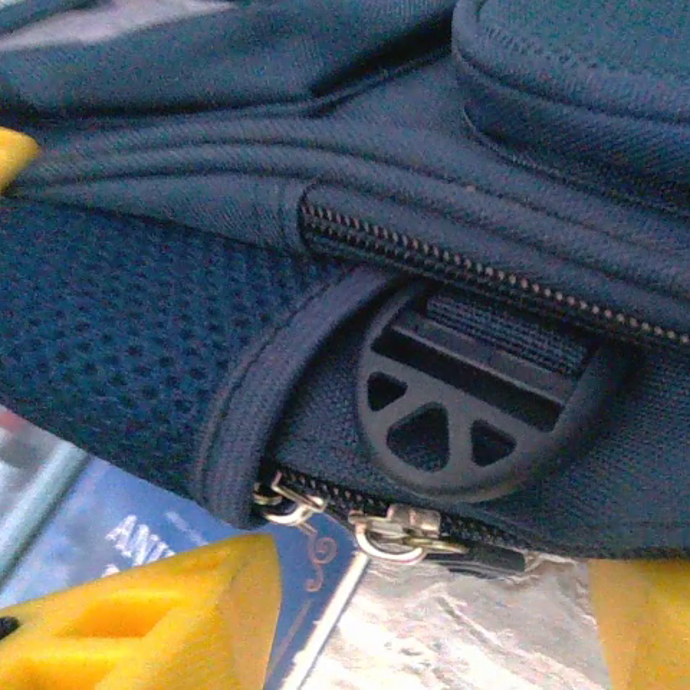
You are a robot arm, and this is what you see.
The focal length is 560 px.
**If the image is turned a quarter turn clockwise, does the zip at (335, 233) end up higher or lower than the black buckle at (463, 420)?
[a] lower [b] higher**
b

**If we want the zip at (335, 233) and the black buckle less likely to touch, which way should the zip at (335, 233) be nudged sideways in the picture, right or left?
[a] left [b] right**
a

